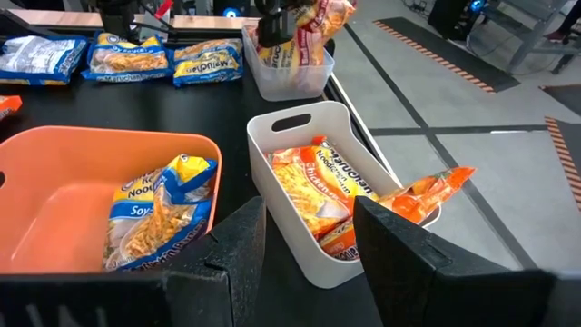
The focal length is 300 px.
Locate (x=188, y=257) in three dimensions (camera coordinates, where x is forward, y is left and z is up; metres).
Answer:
(0.063, 0.021, -0.020)

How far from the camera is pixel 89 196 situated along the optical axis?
329mm

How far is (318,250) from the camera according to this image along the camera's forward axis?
0.24 m

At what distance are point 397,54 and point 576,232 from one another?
182.3 centimetres

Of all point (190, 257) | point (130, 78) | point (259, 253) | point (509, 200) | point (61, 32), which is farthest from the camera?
point (509, 200)

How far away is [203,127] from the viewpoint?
0.44 m

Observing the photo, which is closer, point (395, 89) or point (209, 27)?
point (209, 27)

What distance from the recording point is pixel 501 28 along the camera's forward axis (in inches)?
117.05

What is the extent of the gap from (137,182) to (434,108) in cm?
216.5

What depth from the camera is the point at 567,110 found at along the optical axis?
224.8cm

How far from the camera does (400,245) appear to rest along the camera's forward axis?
0.07 metres

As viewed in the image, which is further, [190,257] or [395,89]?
[395,89]

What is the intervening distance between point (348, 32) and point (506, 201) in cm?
205.8

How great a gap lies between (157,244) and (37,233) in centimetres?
14.4

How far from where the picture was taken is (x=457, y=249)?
0.223 ft

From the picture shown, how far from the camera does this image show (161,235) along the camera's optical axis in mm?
251

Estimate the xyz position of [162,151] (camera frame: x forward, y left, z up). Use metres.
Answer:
(0.317, 0.134, 0.012)

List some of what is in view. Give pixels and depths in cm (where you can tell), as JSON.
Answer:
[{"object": "blue-and-yellow packet", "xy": [155, 218], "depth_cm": 25.4}, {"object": "white bin", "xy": [269, 173], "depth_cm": 30.0}, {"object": "clear tub", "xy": [292, 83]}]
